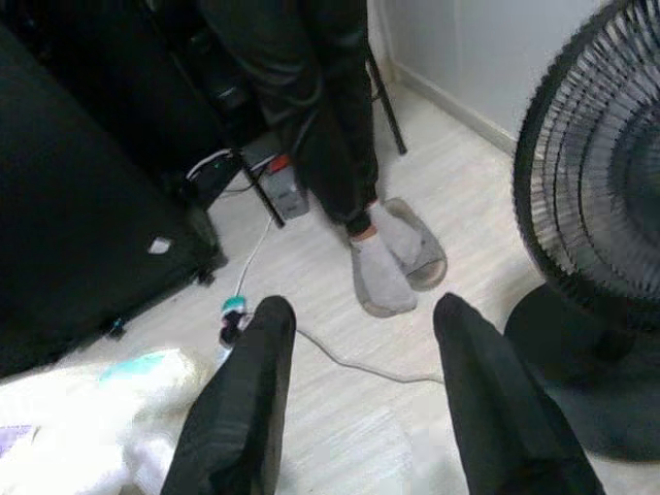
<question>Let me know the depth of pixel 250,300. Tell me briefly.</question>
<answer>Approximately 1063mm.</answer>
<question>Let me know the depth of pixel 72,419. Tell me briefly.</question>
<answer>Approximately 403mm.</answer>
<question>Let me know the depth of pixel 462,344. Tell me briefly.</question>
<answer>Approximately 85mm.</answer>
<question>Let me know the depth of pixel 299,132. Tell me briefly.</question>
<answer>Approximately 761mm.</answer>
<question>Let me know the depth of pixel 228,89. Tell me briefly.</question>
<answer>Approximately 901mm.</answer>
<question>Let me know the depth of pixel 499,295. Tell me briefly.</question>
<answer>Approximately 860mm.</answer>
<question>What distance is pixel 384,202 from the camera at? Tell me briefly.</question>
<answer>I'd estimate 1089mm.</answer>
